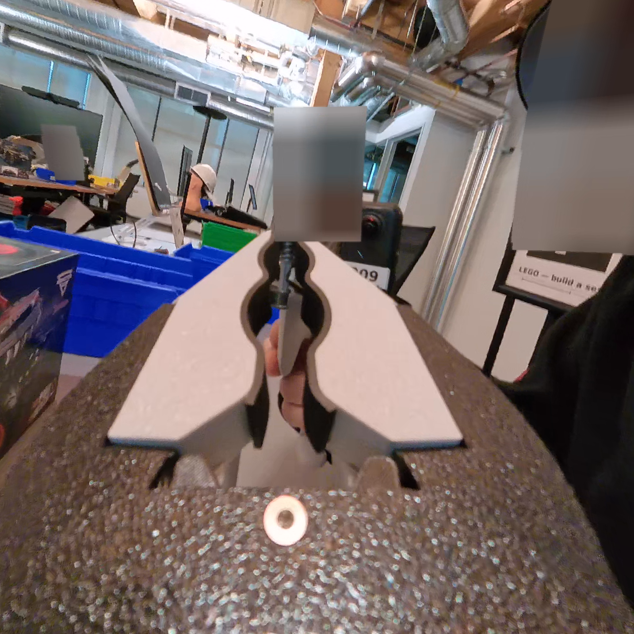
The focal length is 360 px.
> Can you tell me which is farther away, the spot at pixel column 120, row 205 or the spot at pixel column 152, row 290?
The spot at pixel column 120, row 205.
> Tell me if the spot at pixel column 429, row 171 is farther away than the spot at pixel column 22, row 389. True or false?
True.
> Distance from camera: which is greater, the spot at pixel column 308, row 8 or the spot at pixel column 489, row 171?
The spot at pixel column 489, row 171.
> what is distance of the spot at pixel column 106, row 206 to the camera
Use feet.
About 13.8 feet.
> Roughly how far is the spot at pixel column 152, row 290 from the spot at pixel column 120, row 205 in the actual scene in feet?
About 14.6 feet.
